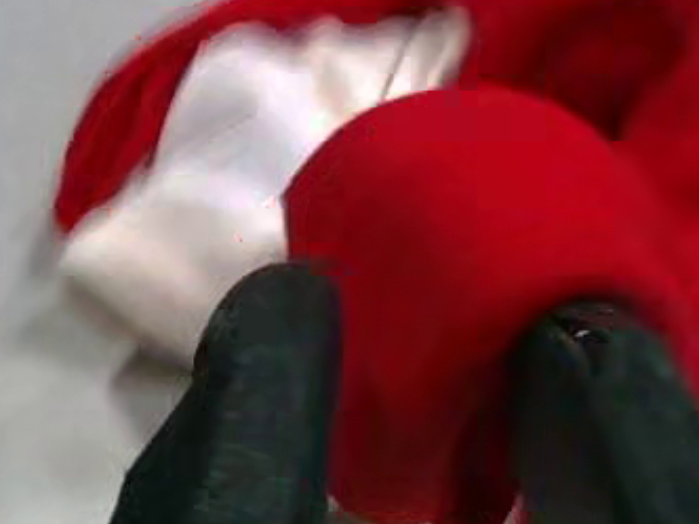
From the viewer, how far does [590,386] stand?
0.072 m

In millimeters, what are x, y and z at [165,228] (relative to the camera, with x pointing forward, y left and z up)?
(238, 52, 9)

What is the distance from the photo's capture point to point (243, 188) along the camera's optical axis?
9.43 inches

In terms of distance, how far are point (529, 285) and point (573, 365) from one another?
0.012m

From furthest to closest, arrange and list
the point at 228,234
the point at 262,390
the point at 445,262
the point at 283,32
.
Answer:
1. the point at 283,32
2. the point at 228,234
3. the point at 445,262
4. the point at 262,390

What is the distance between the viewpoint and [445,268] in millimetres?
91

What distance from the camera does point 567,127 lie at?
11.0cm

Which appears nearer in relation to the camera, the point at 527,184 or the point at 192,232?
the point at 527,184

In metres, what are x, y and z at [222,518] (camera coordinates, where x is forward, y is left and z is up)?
(0.059, 0.009, -0.018)

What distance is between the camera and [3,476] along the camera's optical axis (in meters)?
0.251

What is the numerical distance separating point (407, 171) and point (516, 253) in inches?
0.94

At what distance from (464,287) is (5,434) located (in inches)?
8.46

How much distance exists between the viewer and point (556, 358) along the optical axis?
78 mm

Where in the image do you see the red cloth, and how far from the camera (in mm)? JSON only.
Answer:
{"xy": [460, 264], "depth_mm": 90}

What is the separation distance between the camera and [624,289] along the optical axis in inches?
3.38

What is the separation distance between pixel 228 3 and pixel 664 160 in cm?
17.2

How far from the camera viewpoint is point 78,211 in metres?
0.299

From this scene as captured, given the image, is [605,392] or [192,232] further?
[192,232]
